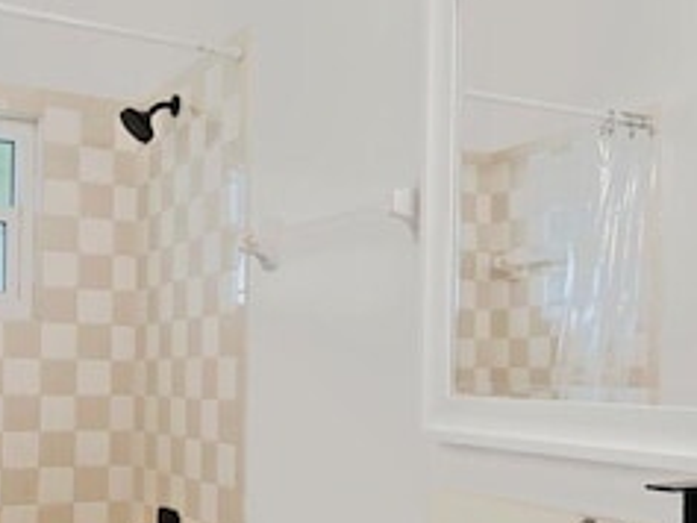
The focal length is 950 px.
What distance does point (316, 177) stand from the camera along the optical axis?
1987mm

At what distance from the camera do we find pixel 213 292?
243cm

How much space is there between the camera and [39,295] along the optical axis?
8.98 feet

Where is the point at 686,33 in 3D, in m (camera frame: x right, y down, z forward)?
(0.41, -0.27, 1.24)

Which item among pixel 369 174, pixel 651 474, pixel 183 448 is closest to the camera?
pixel 651 474

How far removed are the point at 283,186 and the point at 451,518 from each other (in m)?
0.90

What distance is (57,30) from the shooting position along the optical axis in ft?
9.41

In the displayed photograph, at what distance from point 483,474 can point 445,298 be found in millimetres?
299

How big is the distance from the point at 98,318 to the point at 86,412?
286 millimetres

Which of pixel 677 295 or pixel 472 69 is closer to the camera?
pixel 677 295

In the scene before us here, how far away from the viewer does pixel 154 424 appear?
2.72 m

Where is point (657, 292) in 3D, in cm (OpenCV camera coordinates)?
(39, 4, 124)

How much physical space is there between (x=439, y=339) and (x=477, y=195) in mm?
240

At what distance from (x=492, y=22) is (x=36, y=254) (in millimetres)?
1699

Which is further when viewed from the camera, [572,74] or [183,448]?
[183,448]

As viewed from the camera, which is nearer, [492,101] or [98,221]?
[492,101]

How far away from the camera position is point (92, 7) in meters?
2.95

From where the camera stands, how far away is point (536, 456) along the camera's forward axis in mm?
1370

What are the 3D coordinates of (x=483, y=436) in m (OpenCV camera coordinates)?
(0.20, 0.27, 1.44)

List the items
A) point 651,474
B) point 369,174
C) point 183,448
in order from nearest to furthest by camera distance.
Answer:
1. point 651,474
2. point 369,174
3. point 183,448

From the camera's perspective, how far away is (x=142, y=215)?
2912 millimetres

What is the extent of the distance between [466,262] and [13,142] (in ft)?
5.74

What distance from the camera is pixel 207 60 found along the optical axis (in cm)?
251
